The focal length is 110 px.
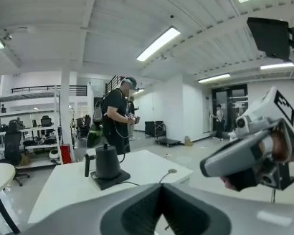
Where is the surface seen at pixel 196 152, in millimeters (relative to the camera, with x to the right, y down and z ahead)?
(1493, 1059, 2926)

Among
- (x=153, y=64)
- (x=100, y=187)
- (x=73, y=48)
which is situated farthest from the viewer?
(x=153, y=64)

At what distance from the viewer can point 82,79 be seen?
7.309 m

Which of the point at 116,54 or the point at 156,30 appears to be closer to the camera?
the point at 156,30

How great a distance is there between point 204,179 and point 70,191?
201.2 cm

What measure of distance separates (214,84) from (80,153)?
6150mm

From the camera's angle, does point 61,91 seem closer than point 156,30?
No

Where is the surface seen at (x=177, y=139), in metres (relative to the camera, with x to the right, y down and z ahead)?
(1.191, 0.853, 4.063)

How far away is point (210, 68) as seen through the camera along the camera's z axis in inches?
131.58

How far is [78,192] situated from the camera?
15.47 inches

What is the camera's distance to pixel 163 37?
5.320ft

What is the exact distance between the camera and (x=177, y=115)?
401.9 centimetres

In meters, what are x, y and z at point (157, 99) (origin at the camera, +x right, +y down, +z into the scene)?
(0.462, -0.835, 4.883)

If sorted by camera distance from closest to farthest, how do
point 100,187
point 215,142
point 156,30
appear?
point 100,187 < point 156,30 < point 215,142

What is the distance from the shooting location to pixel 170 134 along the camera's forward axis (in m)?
4.326

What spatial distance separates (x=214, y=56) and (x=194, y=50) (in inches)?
27.00

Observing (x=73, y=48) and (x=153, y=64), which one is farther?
(x=153, y=64)

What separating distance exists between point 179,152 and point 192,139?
1305 millimetres

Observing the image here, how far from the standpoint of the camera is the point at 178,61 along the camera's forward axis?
10.245 feet

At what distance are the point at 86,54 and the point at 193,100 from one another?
12.841ft

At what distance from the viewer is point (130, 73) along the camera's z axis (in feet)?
12.166

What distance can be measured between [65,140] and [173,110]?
3.758 metres

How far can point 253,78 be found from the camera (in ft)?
10.125
